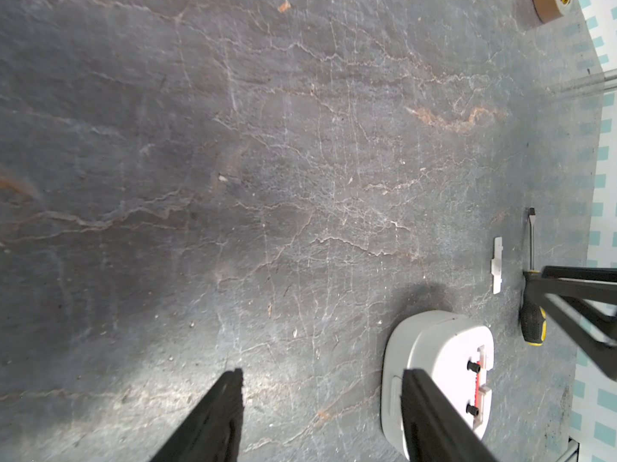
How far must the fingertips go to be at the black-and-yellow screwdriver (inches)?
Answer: 14.2 inches
